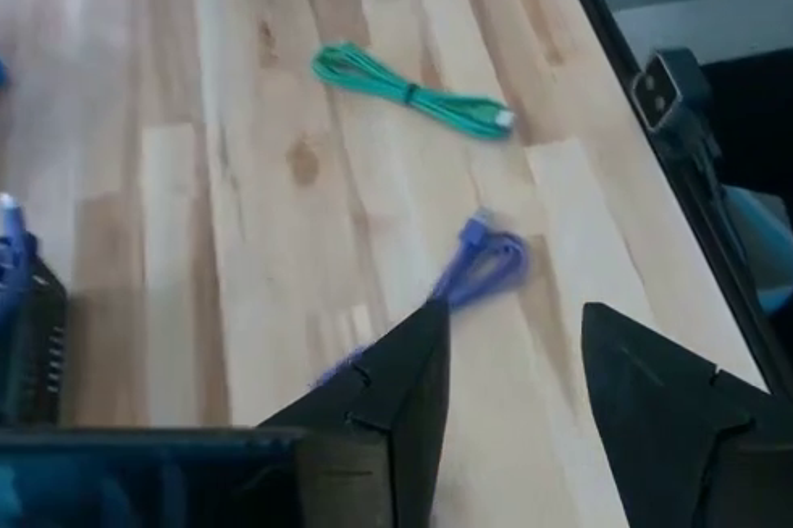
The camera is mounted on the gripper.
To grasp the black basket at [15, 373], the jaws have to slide left.
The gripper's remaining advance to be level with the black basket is 12.0 centimeters.
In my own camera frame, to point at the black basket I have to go down.
